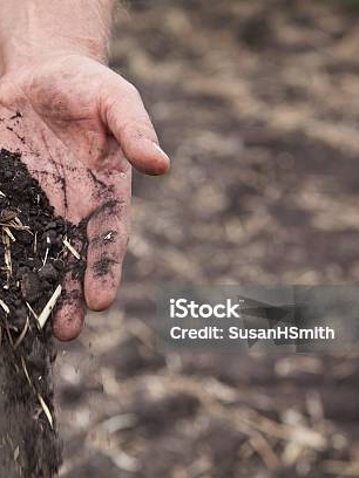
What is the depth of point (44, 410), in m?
1.42
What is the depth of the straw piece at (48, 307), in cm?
141.8
